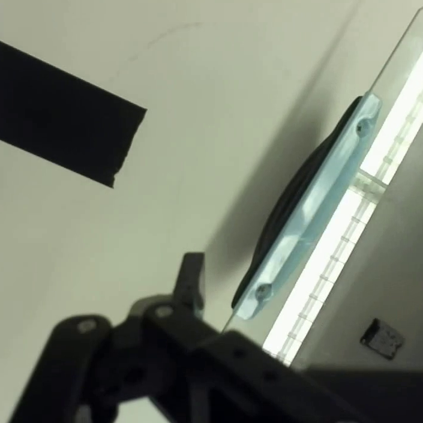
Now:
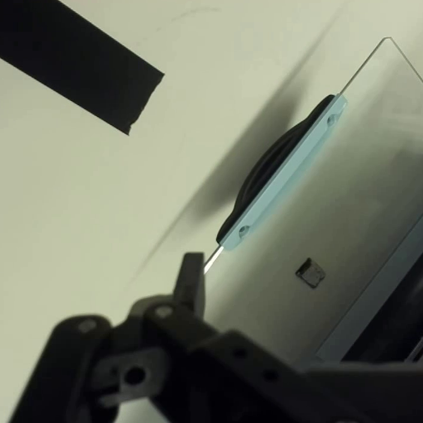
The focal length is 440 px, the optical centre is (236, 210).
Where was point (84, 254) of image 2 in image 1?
hidden
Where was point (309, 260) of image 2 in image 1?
[377, 321]
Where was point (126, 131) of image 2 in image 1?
[110, 184]
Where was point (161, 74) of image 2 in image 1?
[142, 109]
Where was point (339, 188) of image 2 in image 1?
[403, 220]
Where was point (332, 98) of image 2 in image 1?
[360, 99]
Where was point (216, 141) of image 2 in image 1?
[224, 180]
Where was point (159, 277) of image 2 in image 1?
hidden
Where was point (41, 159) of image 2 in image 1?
[15, 230]
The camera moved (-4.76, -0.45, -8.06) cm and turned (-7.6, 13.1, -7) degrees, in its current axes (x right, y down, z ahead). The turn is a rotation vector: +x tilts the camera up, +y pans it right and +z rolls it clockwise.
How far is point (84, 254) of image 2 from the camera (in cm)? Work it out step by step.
Match in image 1: hidden, so can't triangulate
Depth ≈ 32.2 cm
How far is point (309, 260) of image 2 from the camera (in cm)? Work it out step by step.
Match in image 1: (377, 321)
Lens distortion: small
Corrected for the turn = (377, 321) rotated by (7.6, -13.1, 7) degrees = (260, 266)
Parallax in x = 260 - 309 = -49 px
Pixels from centre = 260 - 236 = 24 px
Depth = (focal length × move right - pixels from centre × move ahead) / parallax = (440 × (-4.76) - 24 × (-8.06)) / (-49) = (-2094.4 - (-193.44)) / (-49) = -1900.96 / (-49) = 38.8 cm
